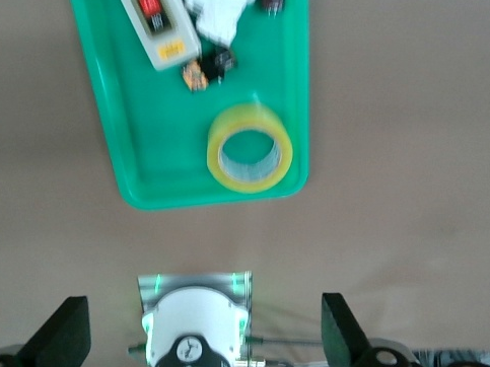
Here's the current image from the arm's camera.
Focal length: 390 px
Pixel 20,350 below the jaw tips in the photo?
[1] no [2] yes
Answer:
[2]
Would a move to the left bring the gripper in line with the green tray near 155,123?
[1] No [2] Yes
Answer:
[2]
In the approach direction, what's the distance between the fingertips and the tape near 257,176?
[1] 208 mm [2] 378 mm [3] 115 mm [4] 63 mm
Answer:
[2]
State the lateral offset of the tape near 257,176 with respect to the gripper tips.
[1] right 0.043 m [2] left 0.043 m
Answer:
[1]
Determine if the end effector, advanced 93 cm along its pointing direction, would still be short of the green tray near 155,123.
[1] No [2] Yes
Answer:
[1]
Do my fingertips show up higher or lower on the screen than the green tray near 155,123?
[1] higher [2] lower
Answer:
[2]
